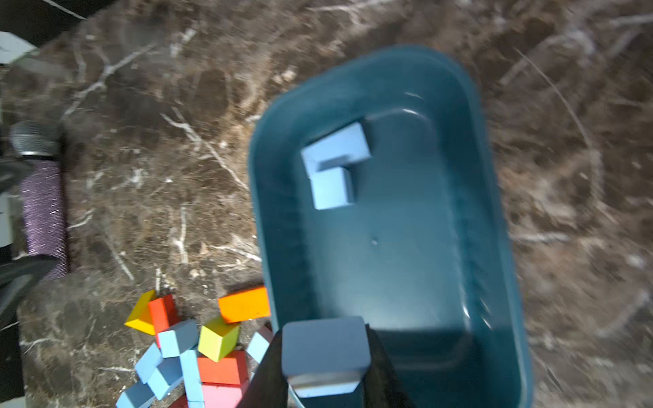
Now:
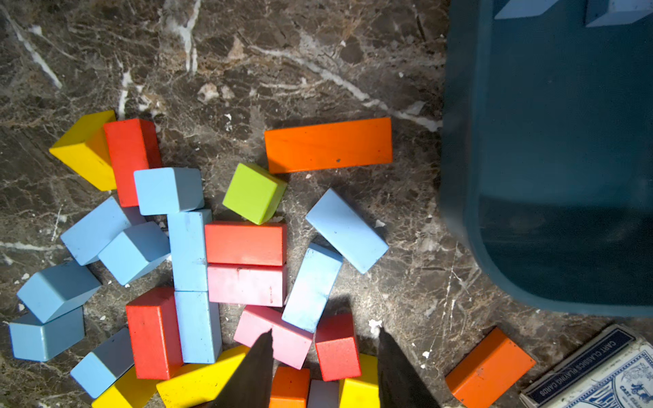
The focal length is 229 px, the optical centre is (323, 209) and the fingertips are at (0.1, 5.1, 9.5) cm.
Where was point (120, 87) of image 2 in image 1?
[156, 276]
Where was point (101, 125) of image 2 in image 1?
[147, 303]
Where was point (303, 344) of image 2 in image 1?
out of view
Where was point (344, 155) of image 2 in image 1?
[260, 310]
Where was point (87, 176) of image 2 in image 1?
[144, 330]
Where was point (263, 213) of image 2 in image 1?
[218, 356]
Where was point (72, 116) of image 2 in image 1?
[138, 294]
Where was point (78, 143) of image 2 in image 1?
[136, 319]
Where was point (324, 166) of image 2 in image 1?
[251, 317]
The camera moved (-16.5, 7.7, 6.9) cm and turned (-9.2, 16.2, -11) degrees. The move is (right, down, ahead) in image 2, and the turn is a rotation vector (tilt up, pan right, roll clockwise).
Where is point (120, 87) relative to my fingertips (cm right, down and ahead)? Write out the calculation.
In image 1: (156, 276)
Lens distortion: small, but non-square pixels can throw off triangulation
Depth by eye ~ 18.0 cm
Right of the camera ~ -16.0 cm
Down from the camera ~ -9.0 cm
Offset = (right, down, depth) - fingertips = (-16.0, -9.0, 18.0) - (0.1, 5.1, 9.5) = (-16.1, -14.1, 8.5) cm
Between the fingers? no
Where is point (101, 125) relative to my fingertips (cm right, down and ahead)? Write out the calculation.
In image 1: (147, 303)
Lens distortion: small, but non-square pixels can throw off triangulation
Depth by eye ~ 17.1 cm
Right of the camera ~ -16.6 cm
Down from the camera ~ -5.9 cm
Offset = (right, down, depth) - fingertips = (-16.6, -5.9, 17.1) - (0.1, 5.1, 9.5) = (-16.7, -11.0, 7.6) cm
Between the fingers? no
